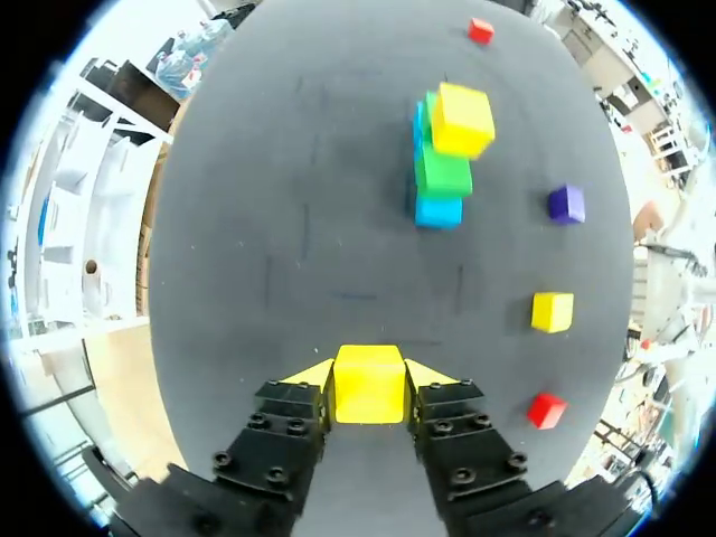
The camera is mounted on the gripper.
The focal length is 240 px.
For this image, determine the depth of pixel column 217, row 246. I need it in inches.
7.5
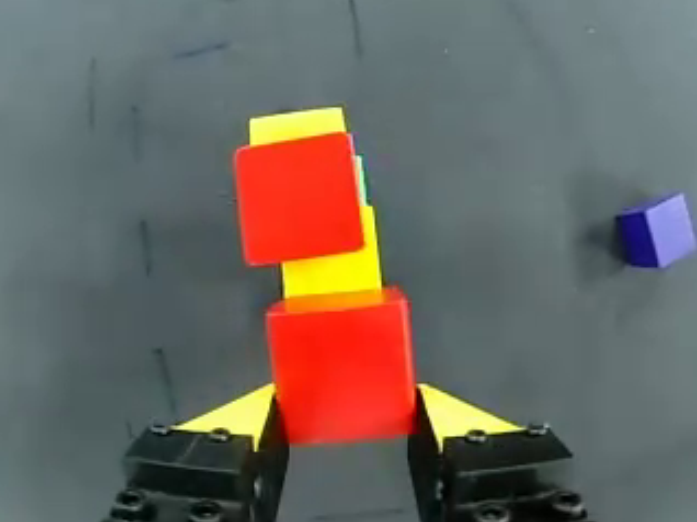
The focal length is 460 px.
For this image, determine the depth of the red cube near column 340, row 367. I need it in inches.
3.9
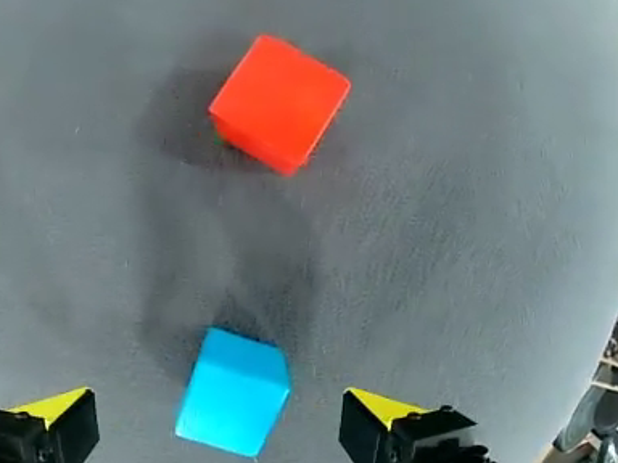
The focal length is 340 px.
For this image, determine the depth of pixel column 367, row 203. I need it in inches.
4.9
